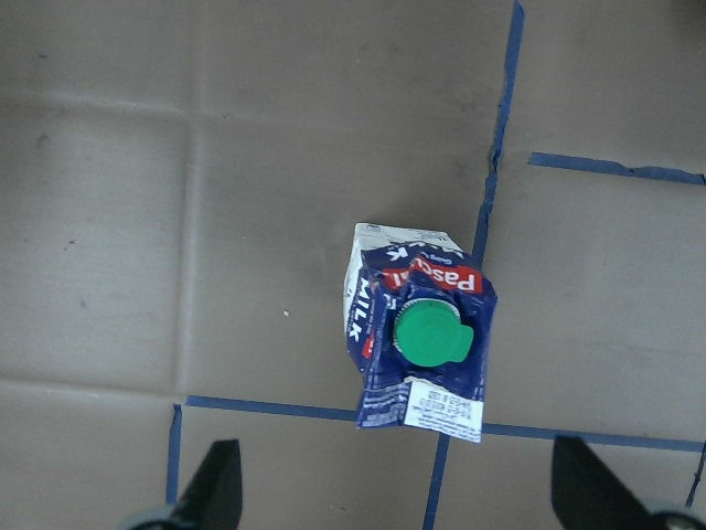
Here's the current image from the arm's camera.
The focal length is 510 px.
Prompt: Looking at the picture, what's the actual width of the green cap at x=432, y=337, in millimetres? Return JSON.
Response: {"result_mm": 37}

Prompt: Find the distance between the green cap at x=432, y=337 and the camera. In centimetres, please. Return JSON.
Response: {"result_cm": 23.8}

